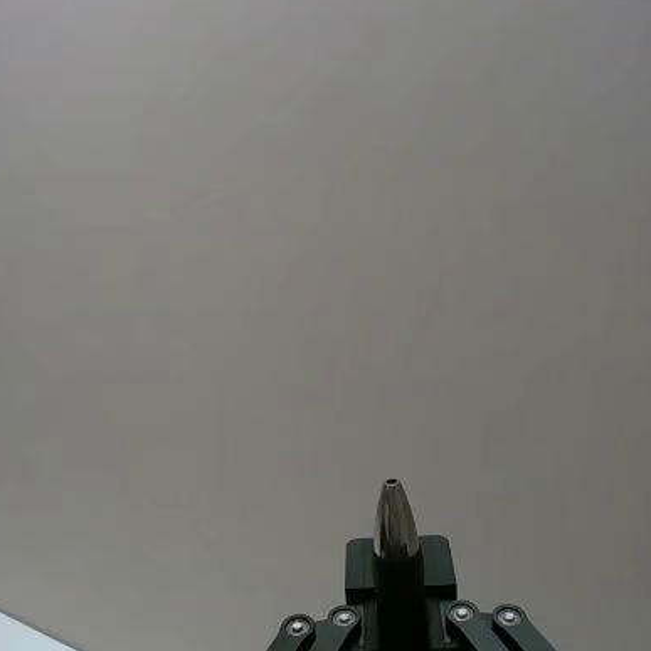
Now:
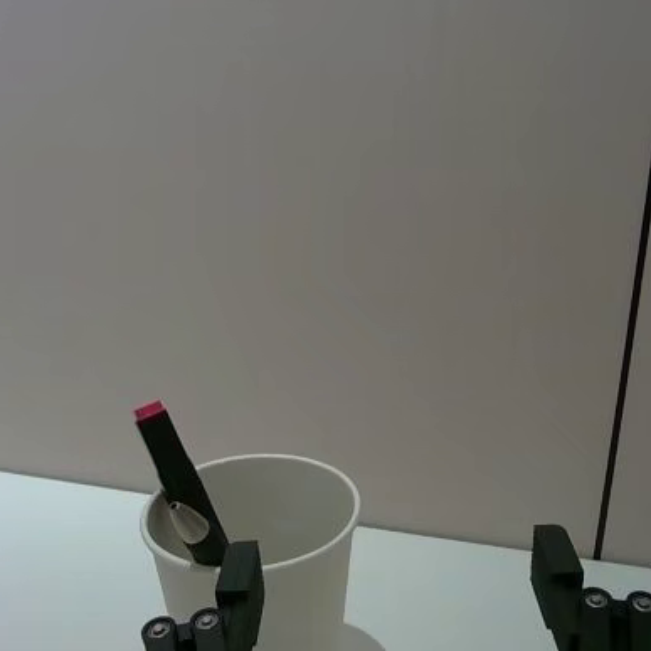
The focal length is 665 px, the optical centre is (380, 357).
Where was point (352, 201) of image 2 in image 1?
[564, 494]
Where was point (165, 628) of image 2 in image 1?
on the gripper
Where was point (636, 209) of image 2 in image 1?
out of view
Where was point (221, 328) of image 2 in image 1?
hidden
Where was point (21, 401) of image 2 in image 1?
[200, 627]
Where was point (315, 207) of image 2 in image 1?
[520, 494]
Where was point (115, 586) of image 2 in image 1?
out of view
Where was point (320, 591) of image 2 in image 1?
out of view
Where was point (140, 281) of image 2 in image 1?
[326, 536]
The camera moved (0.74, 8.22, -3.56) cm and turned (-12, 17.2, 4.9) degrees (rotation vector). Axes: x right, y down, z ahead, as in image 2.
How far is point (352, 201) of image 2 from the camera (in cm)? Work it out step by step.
In image 1: (564, 494)
Lens distortion: small
Corrected for the turn = (564, 494) rotated by (12, -17.2, -4.9) degrees = (362, 343)
Parallax in y = 343 - 201 = 142 px
Pixels from centre = 343 - 357 = -14 px
Depth = (focal length × move down - pixels from centre × move ahead) / parallax = (665 × 8.22 - (-14) × (-3.56)) / 142 = (5466.3 - 49.84) / 142 = 5416.46 / 142 = 38.1 cm
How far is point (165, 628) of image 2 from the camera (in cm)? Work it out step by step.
In image 1: it moves with the camera, so can't triangulate
Depth ≈ 14.1 cm
